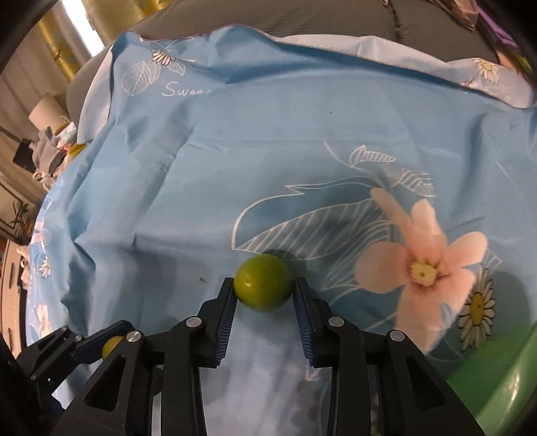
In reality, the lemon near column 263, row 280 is 3 cm wide.
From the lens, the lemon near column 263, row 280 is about 10 cm away.
